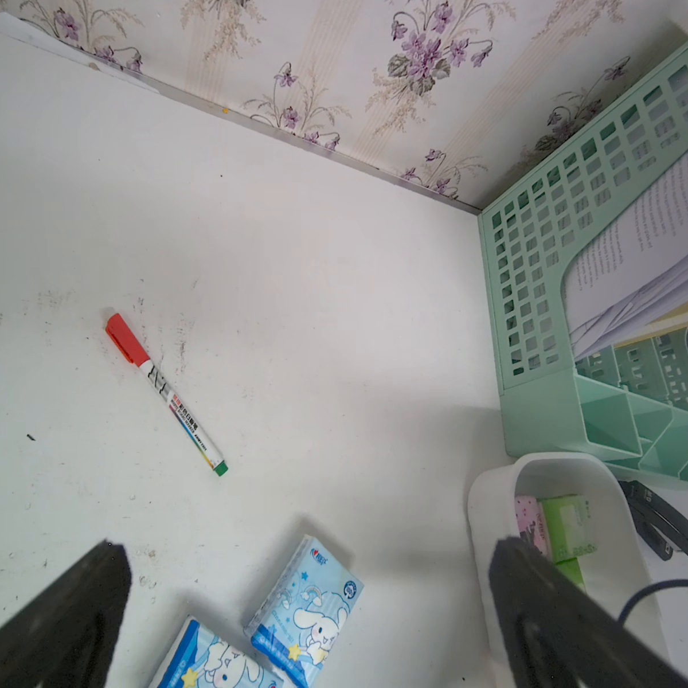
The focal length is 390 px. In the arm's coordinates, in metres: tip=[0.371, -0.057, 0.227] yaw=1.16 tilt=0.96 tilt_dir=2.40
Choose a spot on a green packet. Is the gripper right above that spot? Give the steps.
Green packet: pixel (569, 525)
Spot straight below the gripper: (186, 535)
Error right in the image ≈ 0.360 m
Error up in the image ≈ 0.002 m
Image right, in the arm's axes = (cos(yaw), sin(yaw)) = (cos(1.16), sin(1.16)) = (0.399, 0.917)
Image up, in the arm's axes = (-sin(yaw), cos(yaw)) = (-0.917, 0.399)
Move = error right × image right + error up × image up = 0.360 × (0.399, 0.917) + 0.002 × (-0.917, 0.399) = (0.142, 0.331) m
New position = tip + move = (0.371, -0.057) + (0.142, 0.331) = (0.513, 0.274) m
Distance to move = √(0.142² + 0.331²) = 0.360 m
Lined up (within 0.02 m)? 0.360 ≥ 0.02, so no
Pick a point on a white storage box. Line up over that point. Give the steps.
White storage box: pixel (492, 493)
Spot straight below the gripper: (186, 535)
Error right in the image ≈ 0.263 m
Error up in the image ≈ 0.028 m
Image right, in the arm's axes = (cos(yaw), sin(yaw)) = (cos(1.16), sin(1.16)) = (0.399, 0.917)
Image up, in the arm's axes = (-sin(yaw), cos(yaw)) = (-0.917, 0.399)
Move = error right × image right + error up × image up = 0.263 × (0.399, 0.917) + 0.028 × (-0.917, 0.399) = (0.079, 0.252) m
New position = tip + move = (0.371, -0.057) + (0.079, 0.252) = (0.450, 0.195) m
Distance to move = √(0.079² + 0.252²) = 0.264 m
Lined up before the move (within 0.02 m)? 0.264 ≥ 0.02, so no
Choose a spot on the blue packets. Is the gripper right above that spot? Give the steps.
Blue packets: pixel (304, 602)
Spot straight below the gripper: (186, 535)
Error right in the image ≈ 0.080 m
Error up in the image ≈ -0.041 m
Image right, in the arm's axes = (cos(yaw), sin(yaw)) = (cos(1.16), sin(1.16)) = (0.399, 0.917)
Image up, in the arm's axes = (-sin(yaw), cos(yaw)) = (-0.917, 0.399)
Move = error right × image right + error up × image up = 0.080 × (0.399, 0.917) + (-0.041) × (-0.917, 0.399) = (0.070, 0.057) m
New position = tip + move = (0.371, -0.057) + (0.070, 0.057) = (0.441, 0.000) m
Distance to move = √(0.070² + 0.057²) = 0.090 m
Lined up (within 0.02 m)? 0.090 ≥ 0.02, so no
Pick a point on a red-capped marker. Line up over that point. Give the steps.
Red-capped marker: pixel (164, 393)
Spot straight below the gripper: (186, 535)
Error right in the image ≈ -0.030 m
Error up in the image ≈ 0.093 m
Image right, in the arm's axes = (cos(yaw), sin(yaw)) = (cos(1.16), sin(1.16)) = (0.399, 0.917)
Image up, in the arm's axes = (-sin(yaw), cos(yaw)) = (-0.917, 0.399)
Move = error right × image right + error up × image up = -0.030 × (0.399, 0.917) + 0.093 × (-0.917, 0.399) = (-0.097, 0.010) m
New position = tip + move = (0.371, -0.057) + (-0.097, 0.010) = (0.274, -0.047) m
Distance to move = √((-0.097)² + 0.010²) = 0.098 m
Lined up before the move (within 0.02 m)? 0.098 ≥ 0.02, so no
